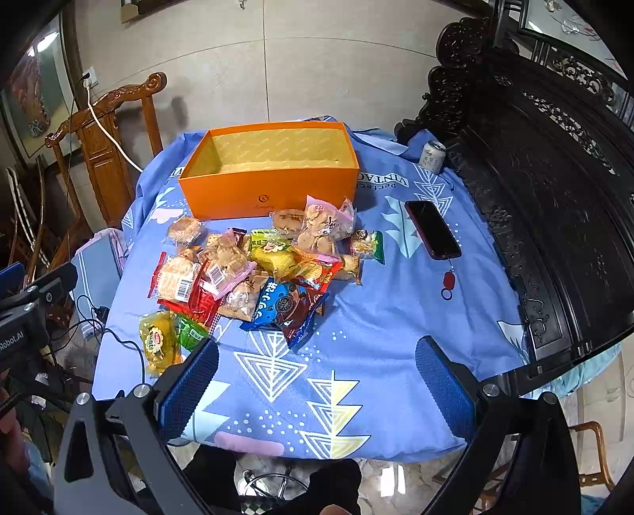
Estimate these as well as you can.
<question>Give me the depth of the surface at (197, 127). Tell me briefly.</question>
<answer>Approximately 636 mm.</answer>
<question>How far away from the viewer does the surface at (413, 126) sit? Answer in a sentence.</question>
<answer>Its depth is about 559 mm.</answer>
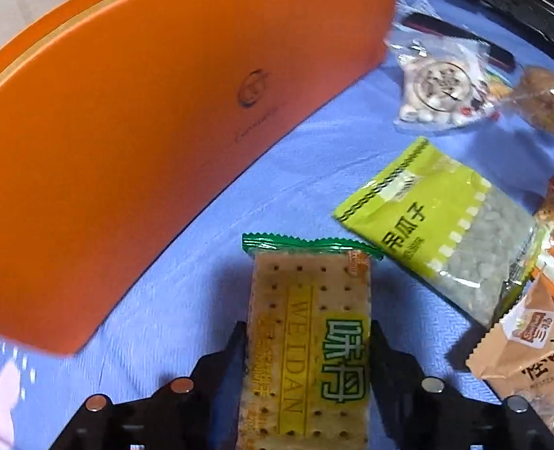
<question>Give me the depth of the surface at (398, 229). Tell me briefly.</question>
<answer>Approximately 135 mm.</answer>
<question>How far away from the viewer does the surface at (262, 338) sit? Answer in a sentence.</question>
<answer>Its depth is about 103 mm.</answer>
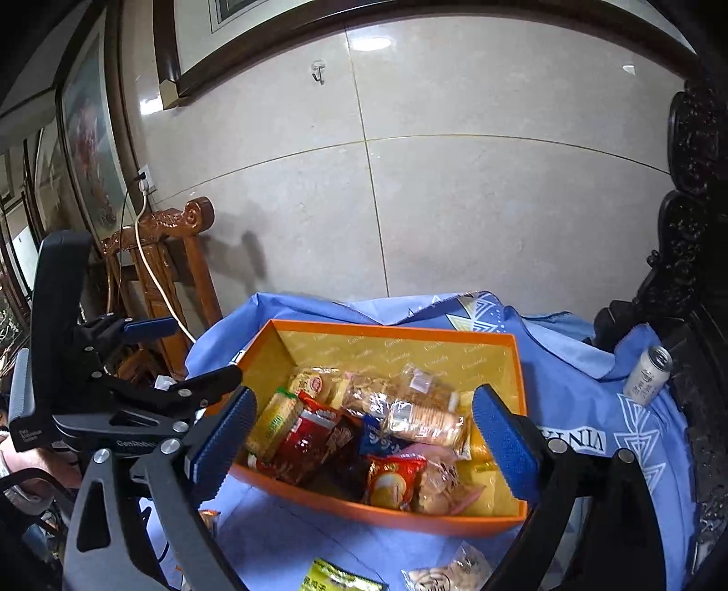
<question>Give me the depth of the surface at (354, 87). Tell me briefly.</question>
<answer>Approximately 318 mm.</answer>
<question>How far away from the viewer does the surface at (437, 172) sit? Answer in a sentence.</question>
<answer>Its depth is about 365 mm.</answer>
